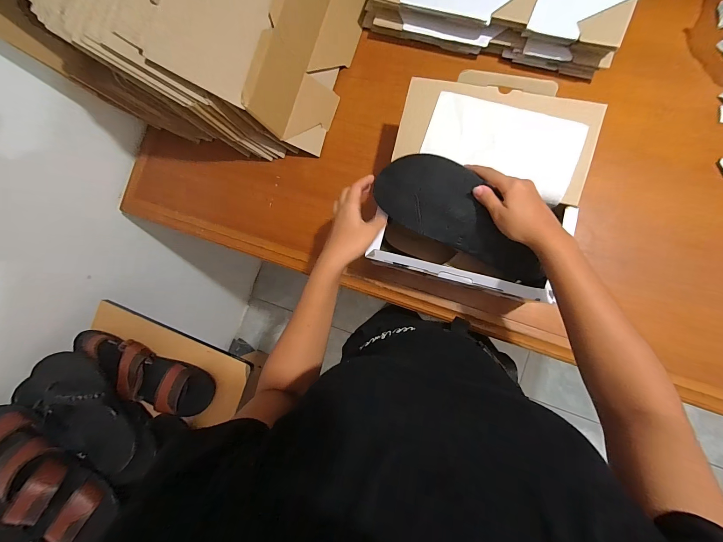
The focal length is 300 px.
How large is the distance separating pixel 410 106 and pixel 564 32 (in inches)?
11.12

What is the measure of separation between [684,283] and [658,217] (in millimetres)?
116

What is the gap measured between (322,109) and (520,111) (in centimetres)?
35.7

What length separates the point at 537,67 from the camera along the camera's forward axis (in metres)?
0.56

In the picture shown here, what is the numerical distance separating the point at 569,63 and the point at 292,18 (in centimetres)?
48.0

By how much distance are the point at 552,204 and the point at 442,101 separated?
8.82 inches

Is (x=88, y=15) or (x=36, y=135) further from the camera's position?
(x=36, y=135)

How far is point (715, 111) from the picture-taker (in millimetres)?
511

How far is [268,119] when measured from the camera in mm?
535

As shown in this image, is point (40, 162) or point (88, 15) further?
point (40, 162)

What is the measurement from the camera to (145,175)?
0.69 meters

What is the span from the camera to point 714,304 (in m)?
0.50

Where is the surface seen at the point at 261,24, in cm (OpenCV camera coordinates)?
(-16.9, -41.5, 51.3)

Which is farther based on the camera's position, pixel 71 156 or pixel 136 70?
pixel 71 156

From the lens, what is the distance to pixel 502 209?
375 mm

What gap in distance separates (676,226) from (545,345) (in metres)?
0.30

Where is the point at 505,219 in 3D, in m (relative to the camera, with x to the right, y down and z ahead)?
(0.177, -0.063, 0.375)

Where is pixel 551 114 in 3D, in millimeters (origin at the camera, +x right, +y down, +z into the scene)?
(277, -229, 445)

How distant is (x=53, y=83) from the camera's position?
1.854ft

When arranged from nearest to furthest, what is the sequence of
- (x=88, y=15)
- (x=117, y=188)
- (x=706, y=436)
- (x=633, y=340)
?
(x=633, y=340) < (x=88, y=15) < (x=117, y=188) < (x=706, y=436)

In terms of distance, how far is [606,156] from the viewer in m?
0.54

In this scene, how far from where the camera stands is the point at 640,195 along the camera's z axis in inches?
20.75

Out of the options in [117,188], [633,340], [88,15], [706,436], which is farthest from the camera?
[706,436]
